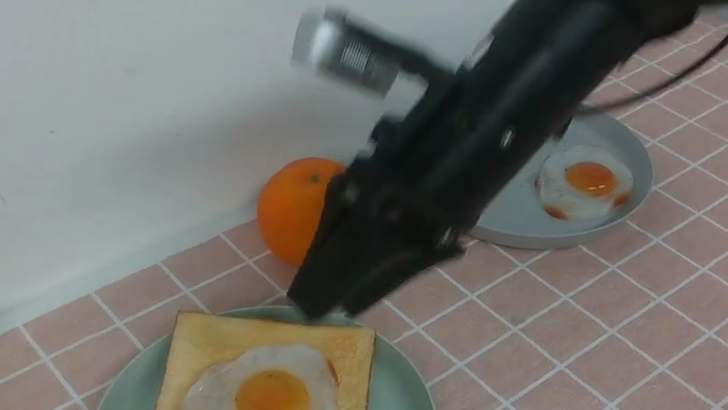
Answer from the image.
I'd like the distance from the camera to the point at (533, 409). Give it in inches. The point at (533, 409) has a depth from the camera of 21.9in.
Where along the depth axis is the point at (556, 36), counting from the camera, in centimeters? The distance between the lens and the point at (556, 36) is 40.6cm.
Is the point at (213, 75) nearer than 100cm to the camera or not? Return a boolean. True
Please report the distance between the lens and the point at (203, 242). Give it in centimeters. From the viewpoint of this photo, the point at (203, 242) is 66.6cm away.
